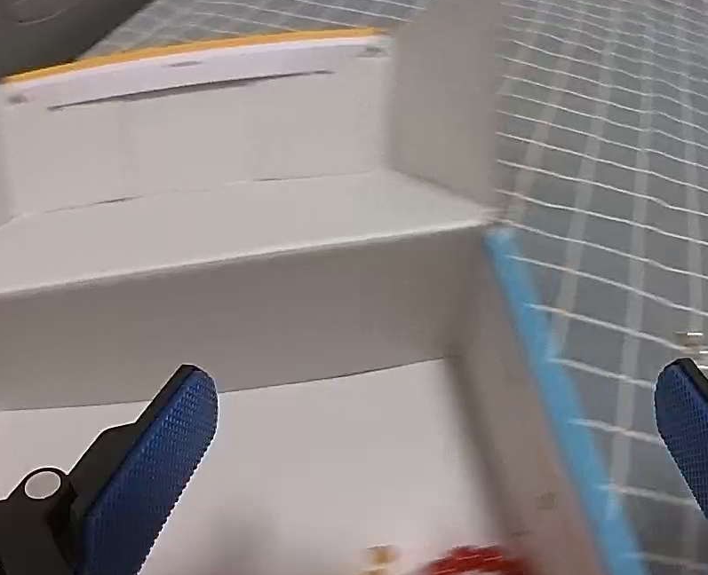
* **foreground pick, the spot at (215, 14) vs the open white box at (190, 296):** the open white box at (190, 296)
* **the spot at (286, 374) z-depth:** 12.1 inches
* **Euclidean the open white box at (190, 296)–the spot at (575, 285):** 10.0 inches
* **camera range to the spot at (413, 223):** 9.1 inches
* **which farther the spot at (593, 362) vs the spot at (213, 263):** the spot at (593, 362)
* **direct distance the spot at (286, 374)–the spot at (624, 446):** 7.8 inches
